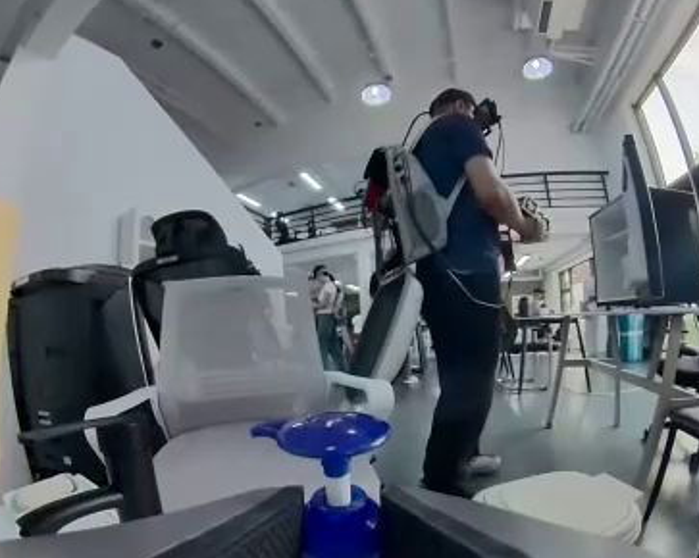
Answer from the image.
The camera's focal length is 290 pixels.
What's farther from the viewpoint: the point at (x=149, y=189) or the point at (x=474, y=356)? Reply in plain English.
It's the point at (x=149, y=189).

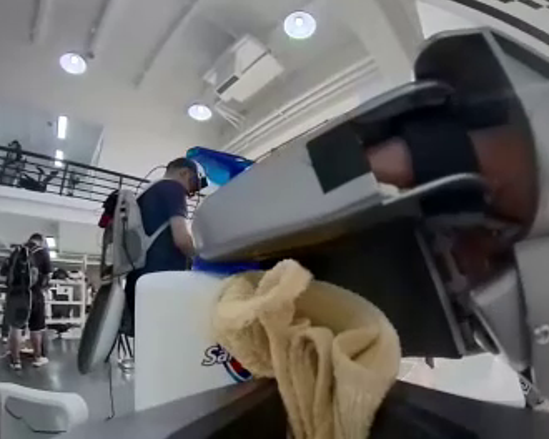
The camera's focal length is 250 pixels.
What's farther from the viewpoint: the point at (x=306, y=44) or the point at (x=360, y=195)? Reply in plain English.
It's the point at (x=306, y=44).

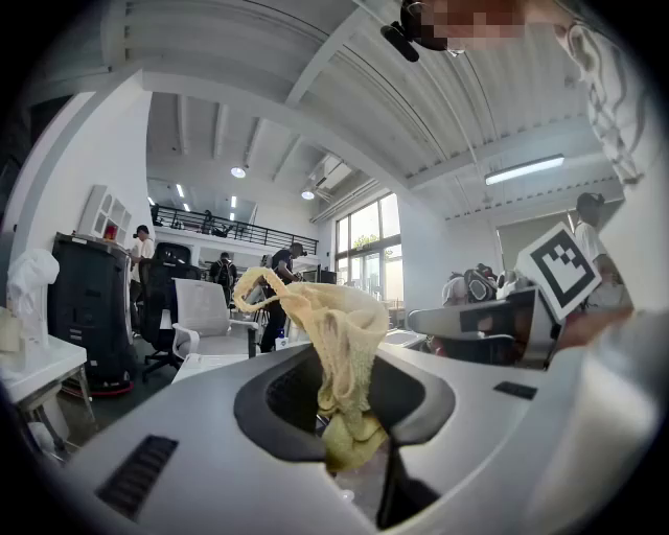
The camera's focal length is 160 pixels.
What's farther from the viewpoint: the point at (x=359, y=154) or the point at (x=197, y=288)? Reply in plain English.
It's the point at (x=359, y=154).

